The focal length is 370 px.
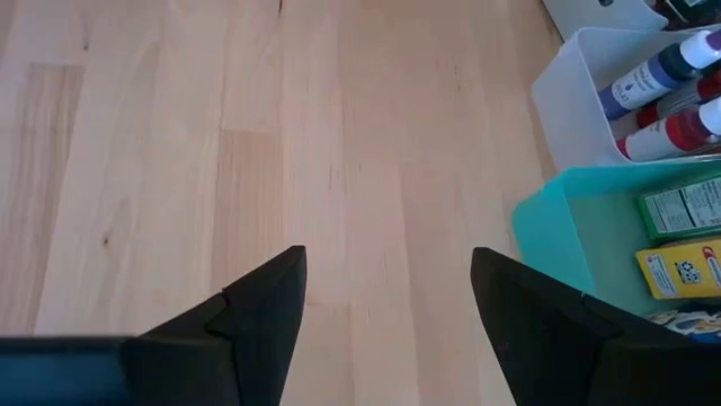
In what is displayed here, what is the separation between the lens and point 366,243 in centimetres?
27.7

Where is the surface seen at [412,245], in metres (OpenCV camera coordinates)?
(0.042, 0.035, 0.286)

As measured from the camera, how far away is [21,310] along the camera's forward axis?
21.2 cm

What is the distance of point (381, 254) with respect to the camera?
27.7cm

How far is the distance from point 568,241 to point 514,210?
2.75 inches

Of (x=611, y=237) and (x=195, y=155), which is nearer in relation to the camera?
(x=195, y=155)

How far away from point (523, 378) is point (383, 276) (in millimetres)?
195

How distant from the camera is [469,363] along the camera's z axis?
0.888ft

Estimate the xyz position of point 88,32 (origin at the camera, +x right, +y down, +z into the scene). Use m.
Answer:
(-0.200, -0.125, 0.269)

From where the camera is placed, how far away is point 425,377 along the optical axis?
0.259 metres

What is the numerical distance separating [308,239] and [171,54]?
0.178 meters

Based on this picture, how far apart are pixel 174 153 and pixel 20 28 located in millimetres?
139

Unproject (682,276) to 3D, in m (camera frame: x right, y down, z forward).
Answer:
(0.266, 0.063, 0.298)

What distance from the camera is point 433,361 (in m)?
0.264

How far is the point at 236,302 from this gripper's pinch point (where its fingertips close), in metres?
0.052

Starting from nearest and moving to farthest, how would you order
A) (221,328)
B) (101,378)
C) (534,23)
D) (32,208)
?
(101,378) < (221,328) < (32,208) < (534,23)

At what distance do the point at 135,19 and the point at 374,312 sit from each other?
0.288m

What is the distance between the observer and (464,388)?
10.41 inches

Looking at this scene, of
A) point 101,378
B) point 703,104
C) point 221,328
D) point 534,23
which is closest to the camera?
point 101,378

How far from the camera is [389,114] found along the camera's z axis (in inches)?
12.40

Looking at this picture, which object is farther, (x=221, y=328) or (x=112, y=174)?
(x=112, y=174)

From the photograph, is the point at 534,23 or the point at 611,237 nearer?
the point at 611,237

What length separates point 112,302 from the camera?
0.224 m

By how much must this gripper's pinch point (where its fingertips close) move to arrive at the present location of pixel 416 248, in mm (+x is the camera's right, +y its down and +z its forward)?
(35, 19, 177)

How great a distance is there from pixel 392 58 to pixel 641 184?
25.6 centimetres

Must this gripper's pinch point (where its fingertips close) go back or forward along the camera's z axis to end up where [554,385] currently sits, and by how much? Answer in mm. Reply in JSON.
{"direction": "back", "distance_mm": 40}

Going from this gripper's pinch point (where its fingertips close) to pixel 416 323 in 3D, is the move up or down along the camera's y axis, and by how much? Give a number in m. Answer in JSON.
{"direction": "down", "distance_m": 0.072}
